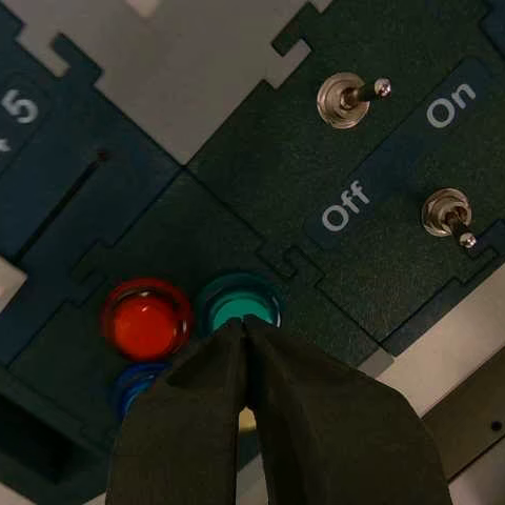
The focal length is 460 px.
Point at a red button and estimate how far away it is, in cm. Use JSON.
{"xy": [147, 316], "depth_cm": 15.5}
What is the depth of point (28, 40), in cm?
13.5
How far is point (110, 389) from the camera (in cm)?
17.3
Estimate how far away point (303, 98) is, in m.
0.144
